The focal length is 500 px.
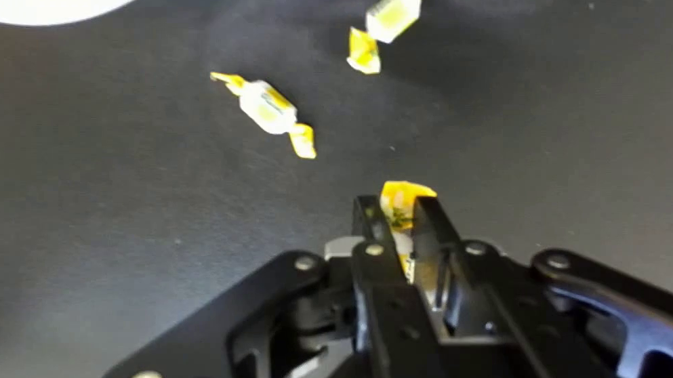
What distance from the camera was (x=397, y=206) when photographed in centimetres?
17.3

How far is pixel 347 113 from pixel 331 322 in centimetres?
12.9

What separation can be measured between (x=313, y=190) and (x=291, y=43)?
7.2 cm

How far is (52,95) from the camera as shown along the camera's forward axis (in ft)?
0.796

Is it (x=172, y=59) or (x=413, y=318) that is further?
(x=172, y=59)

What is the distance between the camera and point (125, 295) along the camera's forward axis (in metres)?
0.290

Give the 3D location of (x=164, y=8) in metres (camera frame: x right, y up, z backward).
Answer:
(-0.078, 0.082, -0.221)

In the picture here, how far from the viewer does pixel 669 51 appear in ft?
0.690

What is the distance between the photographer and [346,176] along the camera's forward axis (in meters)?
0.246

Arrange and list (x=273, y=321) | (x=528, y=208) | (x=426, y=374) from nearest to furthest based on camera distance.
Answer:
1. (x=426, y=374)
2. (x=273, y=321)
3. (x=528, y=208)

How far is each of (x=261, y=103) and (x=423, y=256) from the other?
0.349ft

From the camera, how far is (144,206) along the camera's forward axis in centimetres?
26.4

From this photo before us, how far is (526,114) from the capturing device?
0.741 feet

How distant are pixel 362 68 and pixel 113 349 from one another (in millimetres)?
238

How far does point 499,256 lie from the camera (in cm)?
12.9

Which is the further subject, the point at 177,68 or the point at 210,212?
the point at 210,212

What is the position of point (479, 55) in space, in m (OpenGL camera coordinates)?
(0.061, 0.057, -0.217)

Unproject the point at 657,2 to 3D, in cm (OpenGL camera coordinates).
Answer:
(12.7, 7.4, -20.4)

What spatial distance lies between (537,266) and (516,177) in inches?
4.82

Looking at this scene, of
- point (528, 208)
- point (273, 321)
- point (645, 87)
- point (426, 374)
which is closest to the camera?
point (426, 374)

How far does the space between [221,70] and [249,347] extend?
6.40 inches

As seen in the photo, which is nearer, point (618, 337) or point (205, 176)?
point (618, 337)

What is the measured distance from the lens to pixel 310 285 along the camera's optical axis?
114 mm
